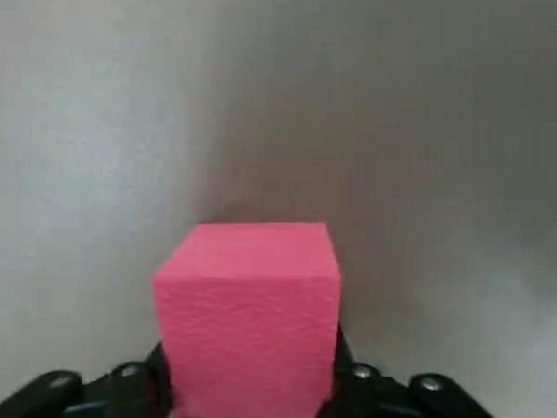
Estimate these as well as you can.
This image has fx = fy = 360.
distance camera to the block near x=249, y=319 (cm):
11
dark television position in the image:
not in view
